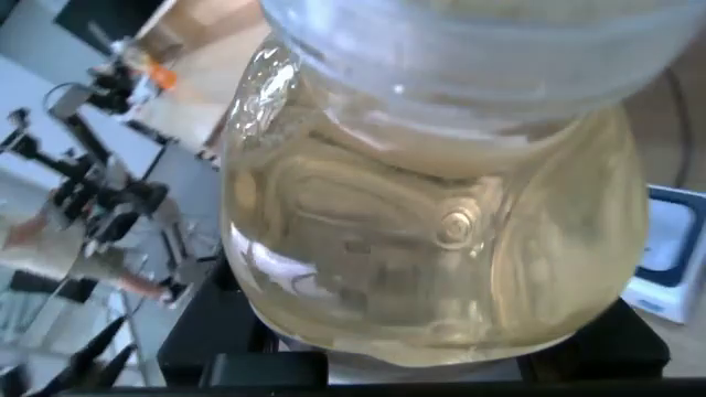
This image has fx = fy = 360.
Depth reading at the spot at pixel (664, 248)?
12.9 inches

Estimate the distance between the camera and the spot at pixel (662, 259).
12.8 inches

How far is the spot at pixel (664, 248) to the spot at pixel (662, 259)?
0.4 inches

